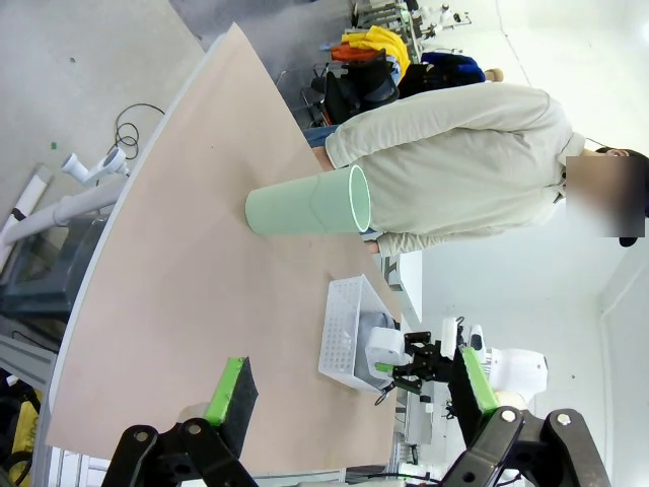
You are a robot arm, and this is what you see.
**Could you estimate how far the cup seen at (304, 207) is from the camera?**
The depth is 46 centimeters.

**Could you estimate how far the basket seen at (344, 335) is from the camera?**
The depth is 69 centimeters.

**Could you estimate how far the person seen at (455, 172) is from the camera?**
The depth is 84 centimeters.

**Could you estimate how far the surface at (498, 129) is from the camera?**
The depth is 76 centimeters.

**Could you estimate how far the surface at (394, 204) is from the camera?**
The depth is 94 centimeters.

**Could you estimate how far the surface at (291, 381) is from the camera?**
The depth is 58 centimeters.

